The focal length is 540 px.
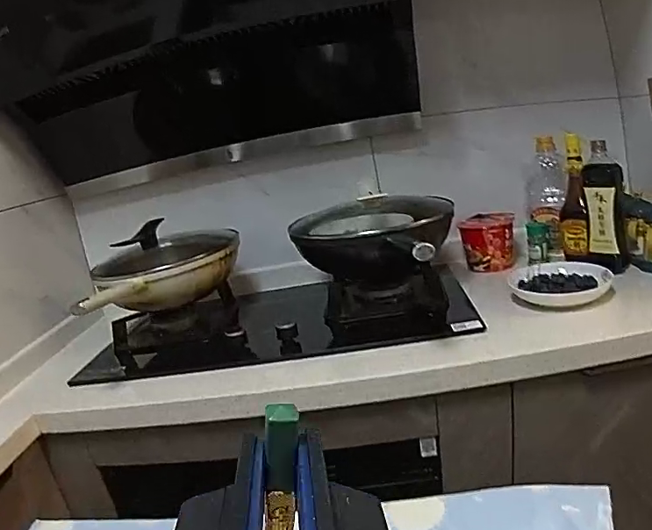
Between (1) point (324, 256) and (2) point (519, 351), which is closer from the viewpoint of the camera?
(2) point (519, 351)

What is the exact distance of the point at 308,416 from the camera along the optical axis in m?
0.795

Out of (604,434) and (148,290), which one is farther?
(148,290)

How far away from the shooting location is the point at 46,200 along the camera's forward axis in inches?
48.01

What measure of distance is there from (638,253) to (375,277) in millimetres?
575

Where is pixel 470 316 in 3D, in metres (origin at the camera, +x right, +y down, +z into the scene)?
(0.249, 0.085, 0.908)

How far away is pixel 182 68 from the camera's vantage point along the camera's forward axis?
1078 mm

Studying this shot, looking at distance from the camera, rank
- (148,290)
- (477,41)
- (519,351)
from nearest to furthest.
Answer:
(519,351), (148,290), (477,41)

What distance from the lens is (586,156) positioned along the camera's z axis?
107.9 centimetres

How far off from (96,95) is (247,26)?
0.404 metres

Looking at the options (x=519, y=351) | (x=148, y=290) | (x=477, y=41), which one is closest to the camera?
(x=519, y=351)

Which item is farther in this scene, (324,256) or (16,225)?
(16,225)

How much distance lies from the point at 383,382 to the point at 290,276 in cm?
62.1

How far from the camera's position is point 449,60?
4.003 ft

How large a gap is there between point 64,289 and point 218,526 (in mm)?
1324

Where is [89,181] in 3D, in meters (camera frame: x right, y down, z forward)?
(-0.588, -0.221, 1.271)

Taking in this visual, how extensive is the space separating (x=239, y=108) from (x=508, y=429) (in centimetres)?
85.3

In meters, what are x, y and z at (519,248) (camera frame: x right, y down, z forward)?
(0.466, -0.045, 1.258)

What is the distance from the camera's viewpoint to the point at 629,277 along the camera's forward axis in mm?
962

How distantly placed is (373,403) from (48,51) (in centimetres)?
88.5

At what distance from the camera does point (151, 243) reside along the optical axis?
104.8 centimetres

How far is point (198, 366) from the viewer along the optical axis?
91.2 centimetres

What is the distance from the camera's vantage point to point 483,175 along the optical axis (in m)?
1.275
